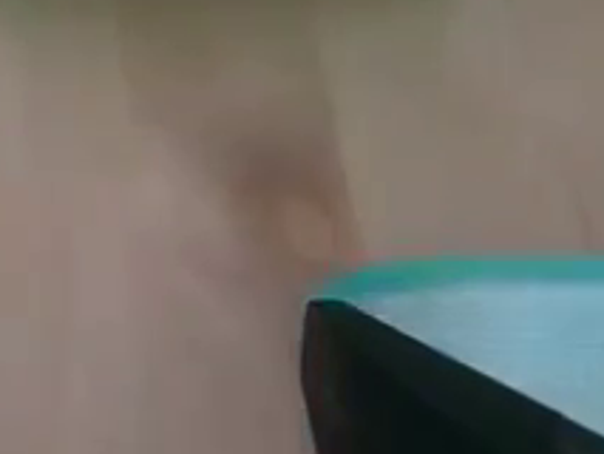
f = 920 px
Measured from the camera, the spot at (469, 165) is 21.5cm away.
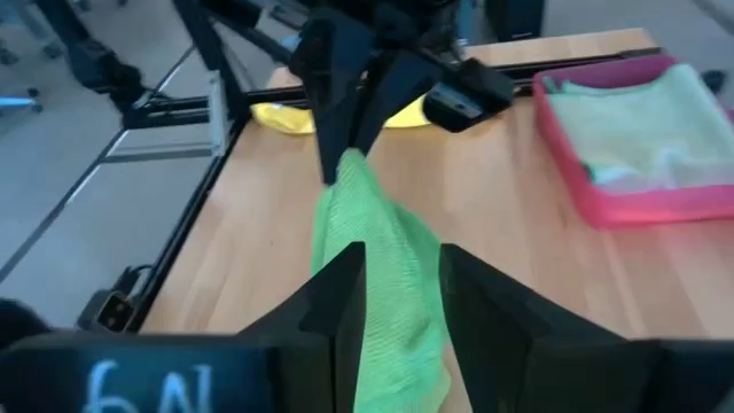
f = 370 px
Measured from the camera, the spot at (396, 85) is 19.7cm away.
